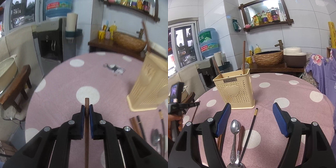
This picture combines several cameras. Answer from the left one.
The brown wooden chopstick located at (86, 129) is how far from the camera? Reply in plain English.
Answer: The camera sees the brown wooden chopstick located at (86, 129) at a depth of 10.7 cm.
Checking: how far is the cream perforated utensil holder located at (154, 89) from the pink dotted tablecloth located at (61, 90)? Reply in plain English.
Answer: The actual distance between the cream perforated utensil holder located at (154, 89) and the pink dotted tablecloth located at (61, 90) is close to 25.8 cm.
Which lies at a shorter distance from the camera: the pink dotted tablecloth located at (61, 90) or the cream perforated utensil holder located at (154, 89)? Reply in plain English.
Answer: Of the pink dotted tablecloth located at (61, 90) and the cream perforated utensil holder located at (154, 89), the shallower in depth is the cream perforated utensil holder.
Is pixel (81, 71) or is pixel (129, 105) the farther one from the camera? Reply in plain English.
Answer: Comparing how far pixel (81, 71) and pixel (129, 105) are from the camera, the farther is pixel (81, 71).
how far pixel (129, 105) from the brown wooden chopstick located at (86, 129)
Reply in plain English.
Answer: distance from pixel (129, 105) to the brown wooden chopstick located at (86, 129) is roughly 16.6 cm
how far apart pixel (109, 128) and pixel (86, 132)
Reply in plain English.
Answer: distance from pixel (109, 128) to pixel (86, 132) is roughly 5.3 cm
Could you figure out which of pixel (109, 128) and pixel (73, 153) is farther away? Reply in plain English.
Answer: For pixel (109, 128) versus pixel (73, 153), the deeper object is pixel (73, 153).
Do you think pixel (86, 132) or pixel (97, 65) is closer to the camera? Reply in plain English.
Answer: The nearer to the camera, of pixel (86, 132) and pixel (97, 65), is pixel (86, 132).
